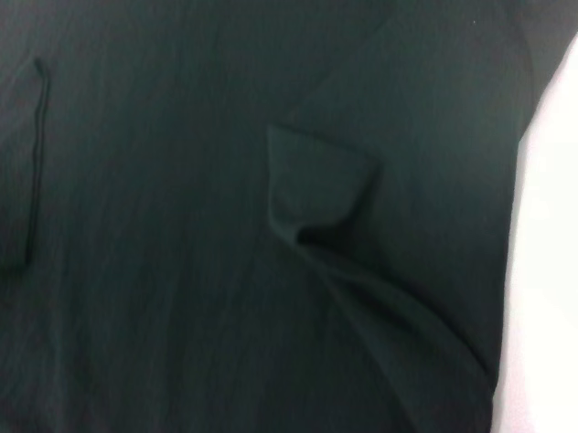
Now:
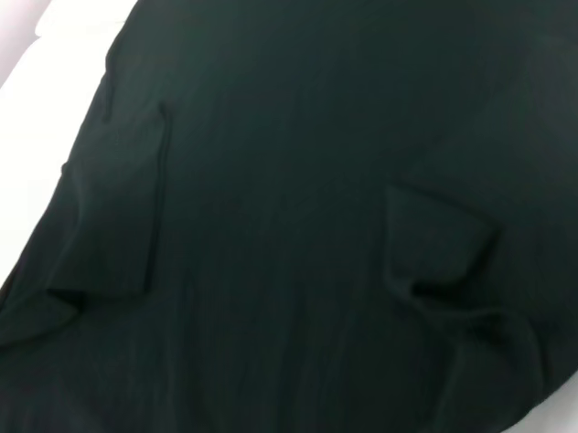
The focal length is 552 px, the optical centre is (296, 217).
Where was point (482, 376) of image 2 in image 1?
[365, 315]
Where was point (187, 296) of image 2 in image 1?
[70, 264]
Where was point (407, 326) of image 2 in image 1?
[294, 273]
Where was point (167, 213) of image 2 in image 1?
[47, 177]
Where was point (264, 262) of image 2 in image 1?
[151, 221]
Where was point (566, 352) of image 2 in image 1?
[445, 283]
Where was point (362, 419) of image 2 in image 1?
[252, 372]
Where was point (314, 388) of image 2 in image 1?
[203, 346]
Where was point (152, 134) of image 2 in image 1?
[29, 94]
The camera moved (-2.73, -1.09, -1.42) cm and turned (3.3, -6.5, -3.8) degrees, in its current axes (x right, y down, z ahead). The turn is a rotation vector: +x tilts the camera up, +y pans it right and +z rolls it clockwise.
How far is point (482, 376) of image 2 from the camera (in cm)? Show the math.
Same point in image 1: (365, 315)
Lens distortion: small
Without the rotation = (365, 315) rotated by (-3.3, 6.5, 3.8) degrees = (423, 357)
Parallax in x = 423 − 482 = -59 px
Pixels from centre = 423 − 296 = 127 px
Depth = (focal length × move right − pixels from centre × move ahead) ÷ parallax = (552 × (-2.73) − 127 × (-1.42)) ÷ (-59) = (-1506.96 − (-180.34)) ÷ (-59) = -1326.62 ÷ (-59) = 22.5 cm
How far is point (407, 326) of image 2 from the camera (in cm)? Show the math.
Same point in image 1: (294, 273)
Lens distortion: small
Without the rotation = (294, 273) rotated by (-3.3, 6.5, 3.8) degrees = (352, 308)
Parallax in x = 352 − 407 = -55 px
Pixels from centre = 352 − 296 = 56 px
Depth = (focal length × move right − pixels from centre × move ahead) ÷ parallax = (552 × (-2.73) − 56 × (-1.42)) ÷ (-55) = (-1506.96 − (-79.52)) ÷ (-55) = -1427.44 ÷ (-55) = 26.0 cm
